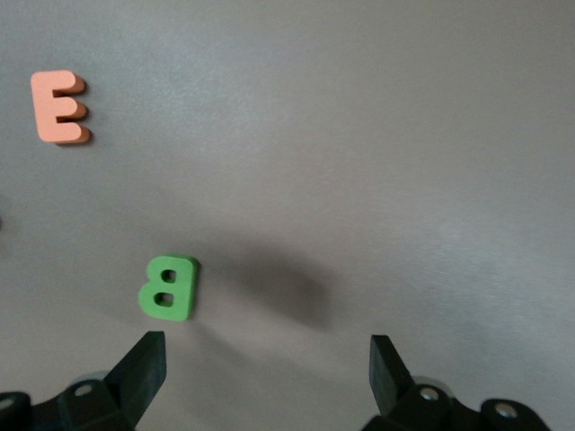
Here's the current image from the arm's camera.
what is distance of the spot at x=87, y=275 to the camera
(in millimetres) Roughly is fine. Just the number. 175
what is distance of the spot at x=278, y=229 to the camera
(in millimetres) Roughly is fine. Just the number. 174
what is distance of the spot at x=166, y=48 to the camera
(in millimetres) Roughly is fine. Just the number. 165
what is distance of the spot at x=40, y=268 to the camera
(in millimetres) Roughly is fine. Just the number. 175
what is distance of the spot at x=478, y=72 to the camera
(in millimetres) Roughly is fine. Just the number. 168
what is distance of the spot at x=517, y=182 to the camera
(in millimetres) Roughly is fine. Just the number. 174
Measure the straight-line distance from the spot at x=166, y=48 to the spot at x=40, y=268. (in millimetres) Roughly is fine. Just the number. 126
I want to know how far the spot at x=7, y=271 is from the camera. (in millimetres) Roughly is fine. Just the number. 175
